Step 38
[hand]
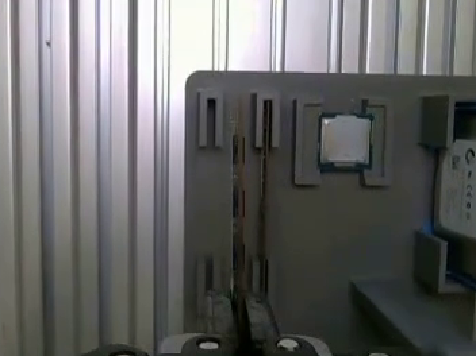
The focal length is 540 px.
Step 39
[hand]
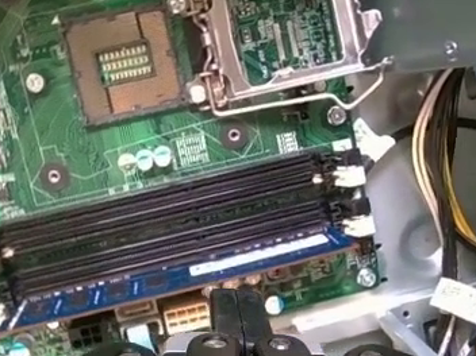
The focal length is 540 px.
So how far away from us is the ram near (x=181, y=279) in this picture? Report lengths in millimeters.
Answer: 199 millimetres
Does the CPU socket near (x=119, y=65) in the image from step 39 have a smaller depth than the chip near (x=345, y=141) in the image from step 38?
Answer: yes
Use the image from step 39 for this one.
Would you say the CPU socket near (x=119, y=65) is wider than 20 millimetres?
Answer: yes
